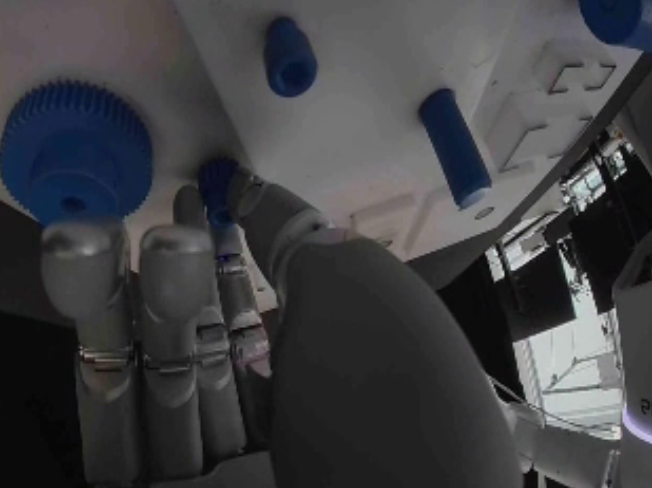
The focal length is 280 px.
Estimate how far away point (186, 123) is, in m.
0.099
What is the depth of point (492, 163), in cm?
18.1
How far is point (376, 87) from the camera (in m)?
0.090
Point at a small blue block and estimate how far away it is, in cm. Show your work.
Position in the image: (469, 178)
Edge pixels: (433, 94), (476, 200)
Size in the image = sqrt((476 - 433)^2 + (200 - 94)^2) = 114 px
Real size: about 3.8 cm
Depth = focal length * real size / size in the image = 280 * 3.8 / 114 = 9.3 cm
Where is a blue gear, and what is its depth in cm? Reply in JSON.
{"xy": [68, 146], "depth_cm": 7.0}
